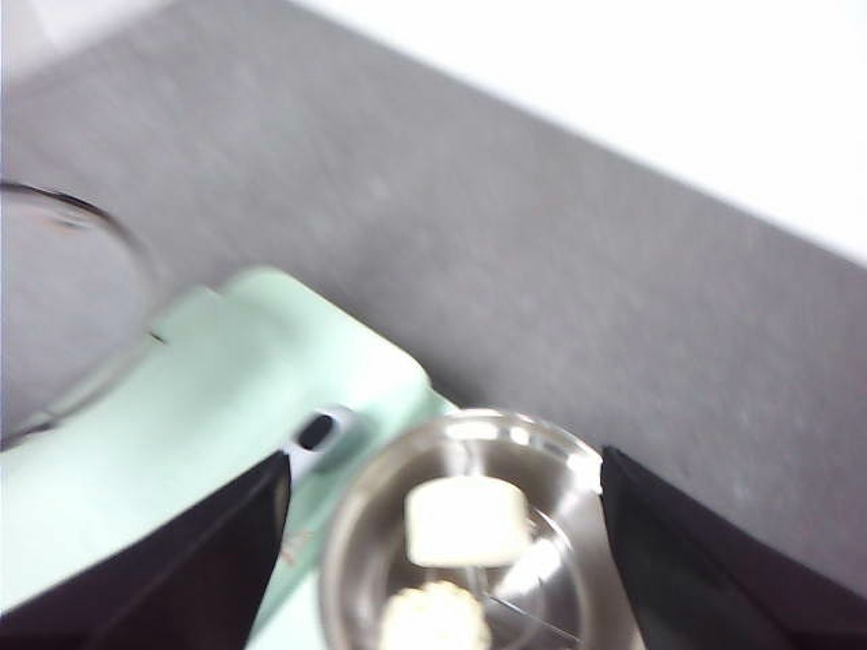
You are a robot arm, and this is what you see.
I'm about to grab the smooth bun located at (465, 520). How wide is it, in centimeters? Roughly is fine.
4 centimeters
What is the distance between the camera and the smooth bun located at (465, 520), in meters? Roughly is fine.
0.30 meters
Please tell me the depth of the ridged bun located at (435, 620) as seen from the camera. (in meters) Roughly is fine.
0.28 meters
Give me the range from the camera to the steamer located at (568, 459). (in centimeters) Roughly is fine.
30 centimeters
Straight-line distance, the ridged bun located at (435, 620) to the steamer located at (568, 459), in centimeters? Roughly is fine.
10 centimeters
